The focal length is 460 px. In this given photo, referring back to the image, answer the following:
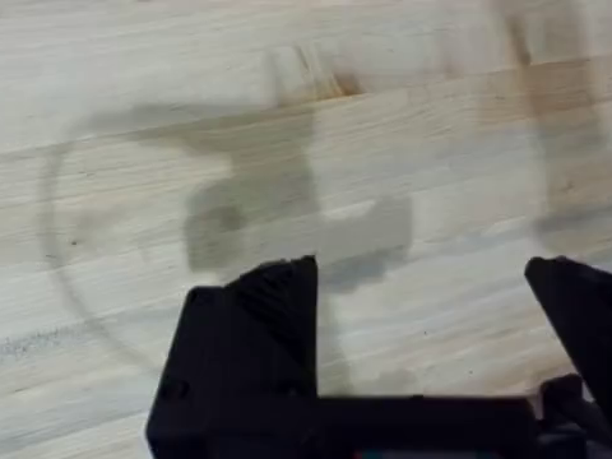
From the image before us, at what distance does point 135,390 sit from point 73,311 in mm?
85

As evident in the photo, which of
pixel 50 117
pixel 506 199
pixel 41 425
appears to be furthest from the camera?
pixel 506 199

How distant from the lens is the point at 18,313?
1.207ft

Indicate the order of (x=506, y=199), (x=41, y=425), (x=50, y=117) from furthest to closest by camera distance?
(x=506, y=199) → (x=41, y=425) → (x=50, y=117)

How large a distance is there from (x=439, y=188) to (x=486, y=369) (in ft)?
0.63

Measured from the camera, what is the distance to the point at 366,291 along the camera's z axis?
0.42 meters

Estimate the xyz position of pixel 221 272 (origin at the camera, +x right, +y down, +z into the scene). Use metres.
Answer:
(-0.072, 0.036, 0.394)

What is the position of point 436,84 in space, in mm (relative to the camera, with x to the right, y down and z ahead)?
(115, -127, 408)

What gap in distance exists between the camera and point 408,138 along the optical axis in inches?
16.12

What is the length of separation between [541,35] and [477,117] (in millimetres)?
96

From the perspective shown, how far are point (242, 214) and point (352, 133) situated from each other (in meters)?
0.12

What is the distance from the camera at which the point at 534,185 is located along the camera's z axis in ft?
1.45

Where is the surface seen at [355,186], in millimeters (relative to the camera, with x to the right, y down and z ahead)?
(43, -37, 407)

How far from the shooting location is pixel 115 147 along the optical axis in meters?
0.36

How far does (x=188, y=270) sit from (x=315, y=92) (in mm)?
183

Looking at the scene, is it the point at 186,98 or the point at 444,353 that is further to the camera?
the point at 444,353

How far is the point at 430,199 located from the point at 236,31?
219mm

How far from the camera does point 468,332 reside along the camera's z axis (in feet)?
1.48

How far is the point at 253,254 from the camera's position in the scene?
1.304 feet

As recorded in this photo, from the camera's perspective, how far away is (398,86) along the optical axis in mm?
401

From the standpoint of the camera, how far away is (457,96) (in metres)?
0.41

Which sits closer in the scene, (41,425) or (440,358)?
(41,425)
